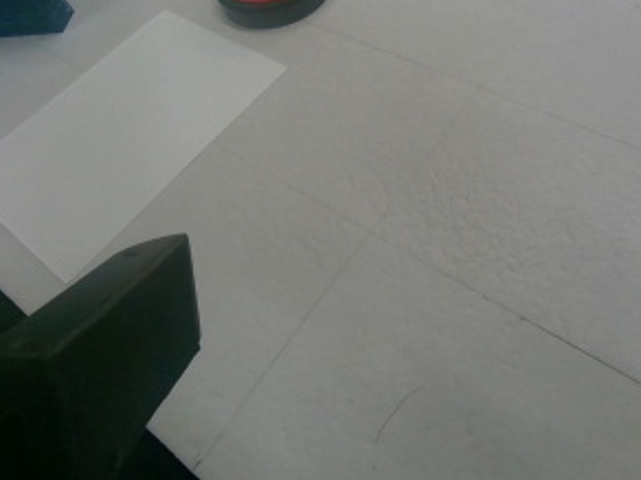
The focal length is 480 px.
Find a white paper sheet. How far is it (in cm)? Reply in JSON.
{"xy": [86, 161], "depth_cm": 24.0}
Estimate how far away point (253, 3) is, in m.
0.27
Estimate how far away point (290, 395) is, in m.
0.17
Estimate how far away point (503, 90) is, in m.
0.23
